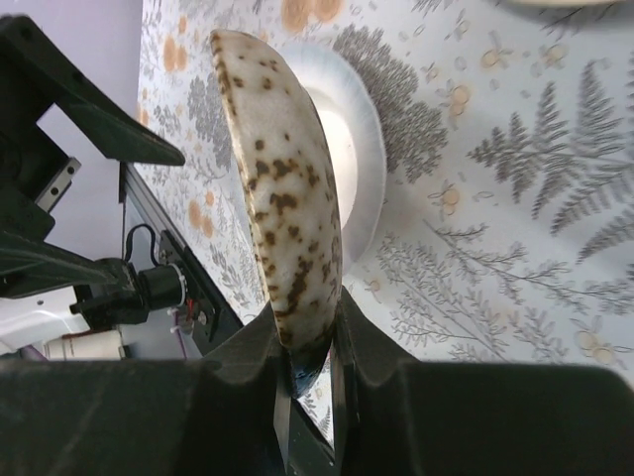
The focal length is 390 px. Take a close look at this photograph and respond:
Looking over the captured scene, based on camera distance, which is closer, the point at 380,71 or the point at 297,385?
the point at 297,385

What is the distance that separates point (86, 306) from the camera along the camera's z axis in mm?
468

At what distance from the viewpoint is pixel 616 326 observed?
7.30 inches

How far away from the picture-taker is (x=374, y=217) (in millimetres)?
283

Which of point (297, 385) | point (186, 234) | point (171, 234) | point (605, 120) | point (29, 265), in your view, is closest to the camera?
point (297, 385)

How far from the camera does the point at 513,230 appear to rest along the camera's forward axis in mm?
216

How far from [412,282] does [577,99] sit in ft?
0.468

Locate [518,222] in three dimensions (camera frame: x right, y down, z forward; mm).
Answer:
(111, -11, 213)

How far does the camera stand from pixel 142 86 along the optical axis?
622mm

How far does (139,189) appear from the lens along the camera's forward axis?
2.309 feet

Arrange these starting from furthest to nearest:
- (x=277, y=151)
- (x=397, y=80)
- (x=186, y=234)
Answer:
(x=186, y=234) → (x=397, y=80) → (x=277, y=151)

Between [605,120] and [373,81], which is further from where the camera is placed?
[373,81]

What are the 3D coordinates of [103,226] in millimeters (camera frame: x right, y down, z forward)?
(-442, -33, 799)

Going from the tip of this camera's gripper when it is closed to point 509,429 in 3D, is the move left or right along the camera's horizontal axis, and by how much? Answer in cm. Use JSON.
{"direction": "right", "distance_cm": 1.7}

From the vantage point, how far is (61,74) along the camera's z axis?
239mm

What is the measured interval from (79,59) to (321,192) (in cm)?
69.1

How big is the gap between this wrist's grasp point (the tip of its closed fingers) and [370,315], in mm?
170

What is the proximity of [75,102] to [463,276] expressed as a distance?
270mm

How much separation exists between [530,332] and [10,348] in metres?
0.539

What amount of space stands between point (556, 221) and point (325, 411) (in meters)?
0.269

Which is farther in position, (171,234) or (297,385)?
(171,234)

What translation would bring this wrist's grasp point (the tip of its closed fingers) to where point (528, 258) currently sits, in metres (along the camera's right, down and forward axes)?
(0.117, -0.010, 0.063)

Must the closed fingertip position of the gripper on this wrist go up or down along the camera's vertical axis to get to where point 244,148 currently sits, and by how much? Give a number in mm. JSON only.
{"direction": "up", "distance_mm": 36}

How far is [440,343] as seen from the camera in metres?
0.263

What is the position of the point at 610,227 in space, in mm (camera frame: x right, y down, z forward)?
(138, -7, 182)

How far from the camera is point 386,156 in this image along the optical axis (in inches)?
10.80

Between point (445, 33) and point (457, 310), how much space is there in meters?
0.170
